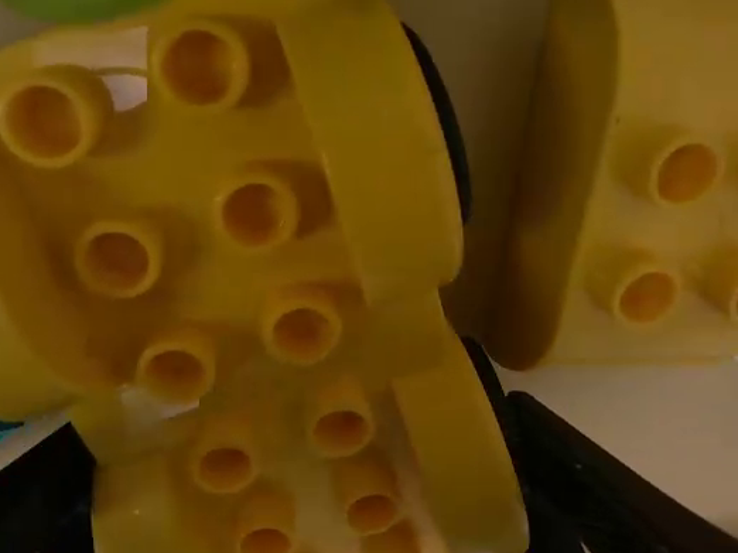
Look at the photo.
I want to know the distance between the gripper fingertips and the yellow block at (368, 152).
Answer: 2.3 inches
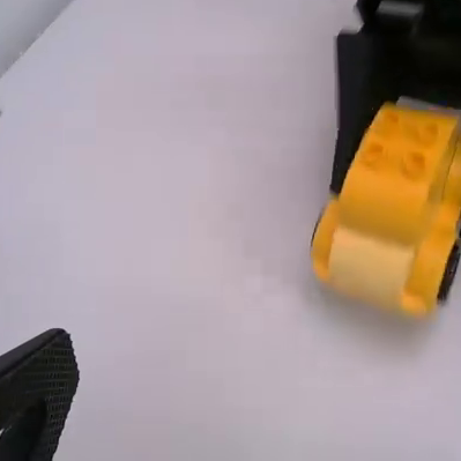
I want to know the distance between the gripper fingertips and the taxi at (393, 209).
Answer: 3.5 inches
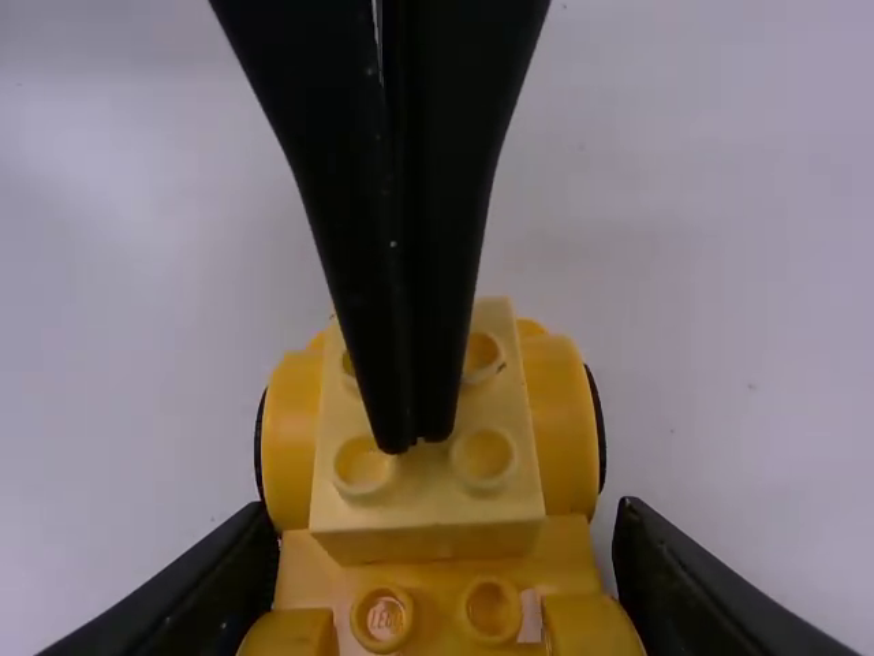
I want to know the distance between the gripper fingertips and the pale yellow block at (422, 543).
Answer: 0.9 inches
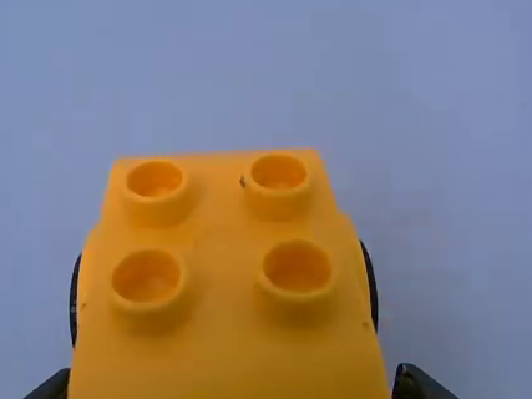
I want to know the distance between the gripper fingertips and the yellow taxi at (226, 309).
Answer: 1.5 inches
